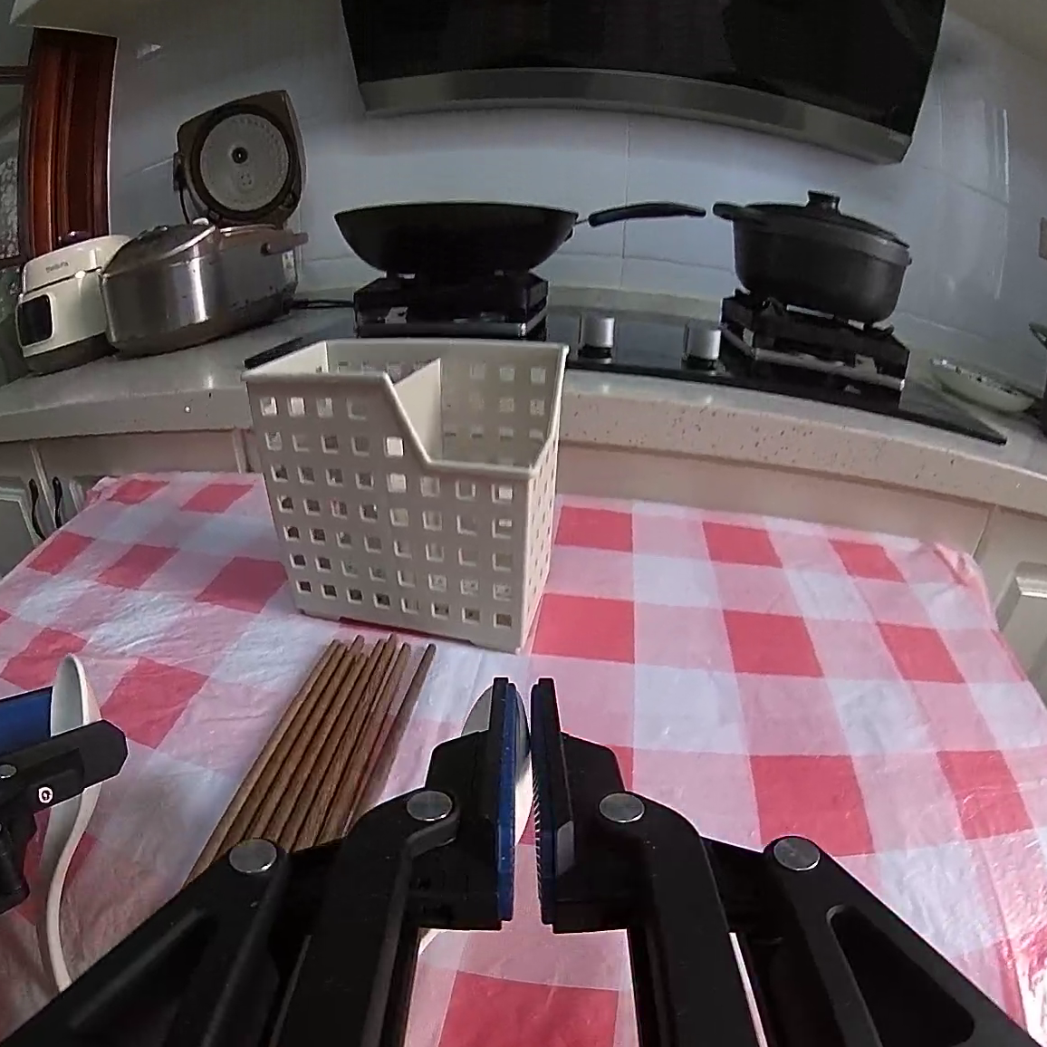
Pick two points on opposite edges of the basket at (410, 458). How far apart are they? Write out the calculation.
True size ≈ 16.2 cm
Opposite edges: (385, 624), (407, 340)
Apparent size = sqrt((407 - 385)^2 + (624 - 340)^2) = 285 px
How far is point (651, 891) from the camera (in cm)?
6.1
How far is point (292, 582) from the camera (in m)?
0.310
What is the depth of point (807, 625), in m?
0.322
